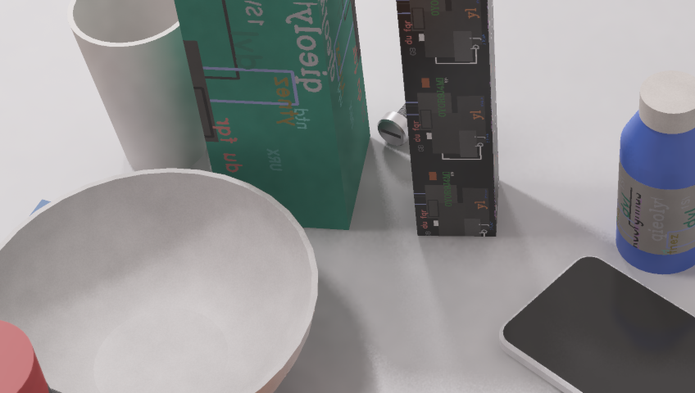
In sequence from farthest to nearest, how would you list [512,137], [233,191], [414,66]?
[512,137]
[233,191]
[414,66]

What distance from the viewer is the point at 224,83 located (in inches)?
29.68

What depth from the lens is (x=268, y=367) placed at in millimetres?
740

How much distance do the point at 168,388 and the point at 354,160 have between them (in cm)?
16.2

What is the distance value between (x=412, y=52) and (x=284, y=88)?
0.070 m

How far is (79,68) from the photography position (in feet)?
3.060

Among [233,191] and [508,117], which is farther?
[508,117]

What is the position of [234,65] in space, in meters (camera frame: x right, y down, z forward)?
(-0.055, -0.064, 0.743)

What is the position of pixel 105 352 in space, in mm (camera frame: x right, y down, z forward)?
(-122, 78, 770)

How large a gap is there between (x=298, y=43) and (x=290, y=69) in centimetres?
1.7

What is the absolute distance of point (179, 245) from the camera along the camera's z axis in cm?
79.5

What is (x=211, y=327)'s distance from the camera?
77.4 centimetres

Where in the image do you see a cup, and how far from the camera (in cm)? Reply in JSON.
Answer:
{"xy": [142, 79], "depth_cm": 79.9}

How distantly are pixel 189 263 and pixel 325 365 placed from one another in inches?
3.71

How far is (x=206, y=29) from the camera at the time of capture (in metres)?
0.730

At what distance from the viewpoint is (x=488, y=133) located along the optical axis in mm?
750

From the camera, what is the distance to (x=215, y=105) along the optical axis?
0.766 m

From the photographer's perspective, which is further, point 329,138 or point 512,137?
point 512,137
